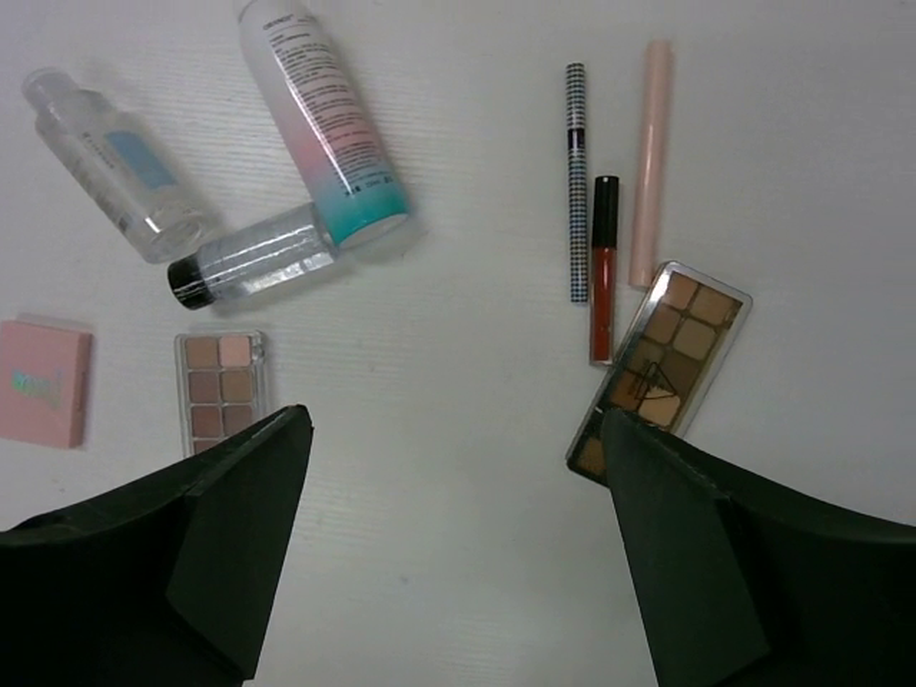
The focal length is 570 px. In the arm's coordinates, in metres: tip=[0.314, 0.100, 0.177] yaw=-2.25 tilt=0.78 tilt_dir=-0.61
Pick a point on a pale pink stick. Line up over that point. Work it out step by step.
Pale pink stick: at (660, 57)
Where the gripper would land: (480, 355)
Error right in the picture ≈ 0.097 m
Error up in the picture ≈ 0.160 m
Picture right, in the arm's axes = (cos(yaw), sin(yaw)) = (cos(-2.25), sin(-2.25)) = (-0.628, -0.778)
Picture up, in the arm's axes = (-sin(yaw), cos(yaw)) = (0.778, -0.628)
Move = error right * picture right + error up * picture up = 0.097 * (-0.628, -0.778) + 0.160 * (0.778, -0.628) = (0.064, -0.176) m
Goal = tip + move = (0.314, 0.100) + (0.064, -0.176) = (0.378, -0.076) m
Length of the move = sqrt(0.064^2 + (-0.176)^2) = 0.187 m
Lined up before the move (within 0.02 m)? 0.187 >= 0.02, so no
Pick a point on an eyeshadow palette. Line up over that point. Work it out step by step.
Eyeshadow palette: at (692, 315)
Where the gripper would land: (480, 355)
Error right in the picture ≈ 0.115 m
Error up in the picture ≈ 0.023 m
Picture right, in the arm's axes = (cos(yaw), sin(yaw)) = (cos(-2.25), sin(-2.25)) = (-0.628, -0.778)
Picture up, in the arm's axes = (-sin(yaw), cos(yaw)) = (0.778, -0.628)
Move = error right * picture right + error up * picture up = 0.115 * (-0.628, -0.778) + 0.023 * (0.778, -0.628) = (-0.054, -0.104) m
Goal = tip + move = (0.314, 0.100) + (-0.054, -0.104) = (0.260, -0.004) m
Length of the move = sqrt((-0.054)^2 + (-0.104)^2) = 0.117 m
Lined up before the move (within 0.02 m)? 0.117 >= 0.02, so no
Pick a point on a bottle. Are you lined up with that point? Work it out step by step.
Bottle: at (354, 186)
Where the gripper would land: (480, 355)
Error right in the picture ≈ -0.060 m
Error up in the picture ≈ 0.088 m
Picture right, in the arm's axes = (cos(yaw), sin(yaw)) = (cos(-2.25), sin(-2.25)) = (-0.628, -0.778)
Picture up, in the arm's axes = (-sin(yaw), cos(yaw)) = (0.778, -0.628)
Move = error right * picture right + error up * picture up = -0.060 * (-0.628, -0.778) + 0.088 * (0.778, -0.628) = (0.106, -0.009) m
Goal = tip + move = (0.314, 0.100) + (0.106, -0.009) = (0.420, 0.091) m
Length of the move = sqrt(0.106^2 + (-0.009)^2) = 0.106 m
Lined up (within 0.02 m)? 0.106 >= 0.02, so no
